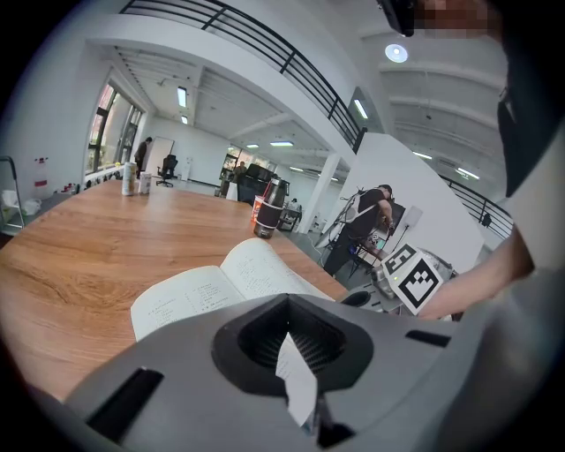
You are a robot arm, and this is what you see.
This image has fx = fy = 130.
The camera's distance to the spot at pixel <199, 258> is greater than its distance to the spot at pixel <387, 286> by 13.2 cm.
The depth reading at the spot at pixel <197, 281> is 19.4 cm.
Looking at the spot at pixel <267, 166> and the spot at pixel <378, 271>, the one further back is the spot at pixel <267, 166>.
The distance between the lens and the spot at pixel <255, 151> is 500.8 cm.
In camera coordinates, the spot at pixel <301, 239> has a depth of 319.5 cm.
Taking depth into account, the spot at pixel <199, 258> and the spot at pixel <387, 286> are 39.2 cm apart.
